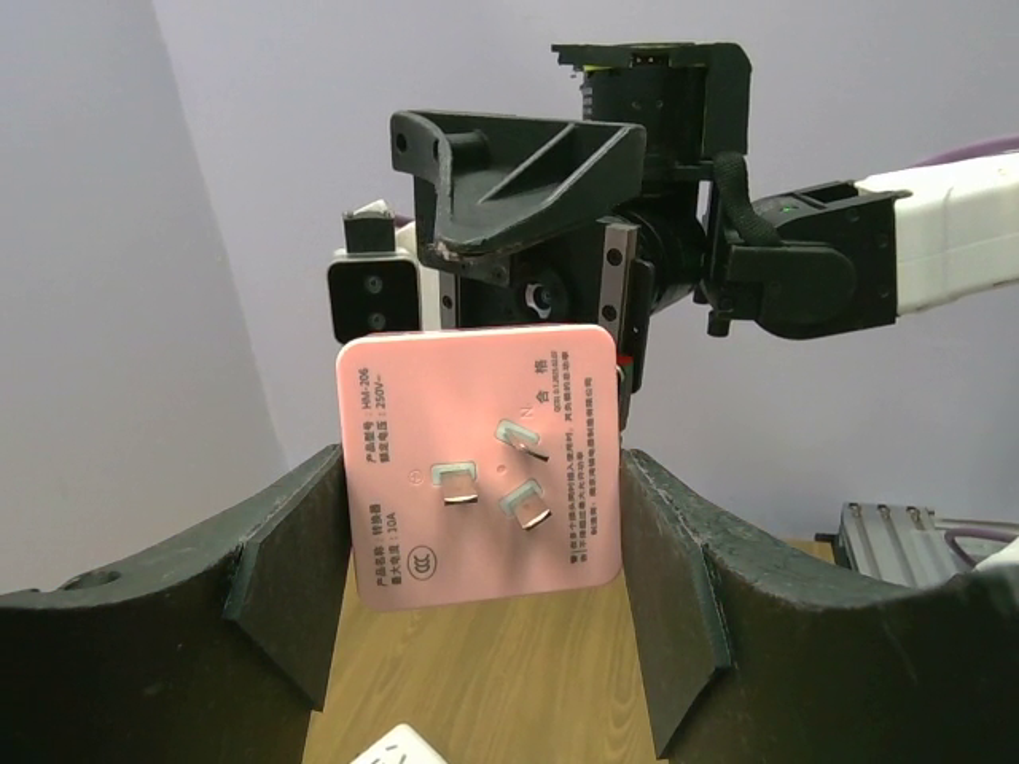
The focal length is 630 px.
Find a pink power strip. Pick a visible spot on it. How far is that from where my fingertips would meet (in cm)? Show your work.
Where the fingertips would meet: pixel (489, 458), depth ≈ 14.9 cm
Pink power strip: pixel (483, 433), depth ≈ 13.5 cm
Ahead = object depth - fingertip depth = 13.5 - 14.9 = -1.4 cm
Right of the fingertips ≈ -0.1 cm
Down from the fingertips ≈ -0.7 cm
Straight-line distance = √(ahead² + right² + down²) = √((-1.4)² + (-0.1)² + (-0.7)²) = 1.6 cm
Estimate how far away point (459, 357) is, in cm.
13.2
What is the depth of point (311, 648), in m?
0.104
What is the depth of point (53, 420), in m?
0.589
